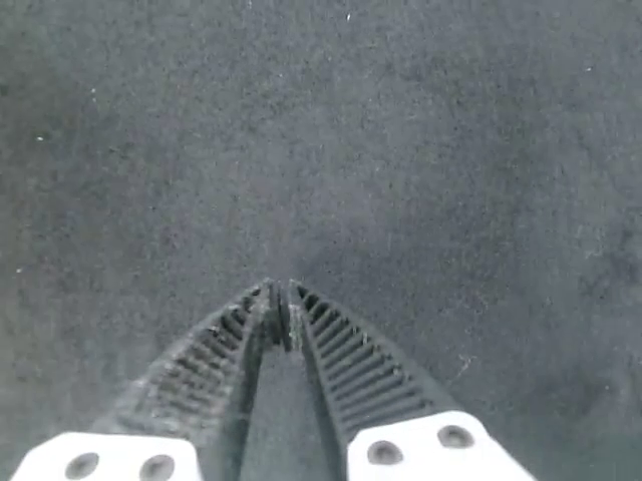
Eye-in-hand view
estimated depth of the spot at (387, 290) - 0.157 meters
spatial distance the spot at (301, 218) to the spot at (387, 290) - 0.039 meters
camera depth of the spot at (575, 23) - 0.180 meters
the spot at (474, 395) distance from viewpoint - 0.158 meters
